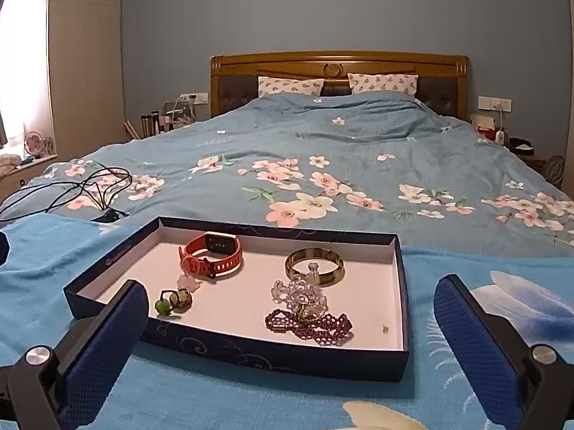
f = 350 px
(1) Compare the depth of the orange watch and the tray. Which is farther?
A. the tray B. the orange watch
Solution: B.
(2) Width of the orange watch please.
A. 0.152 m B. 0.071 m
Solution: B.
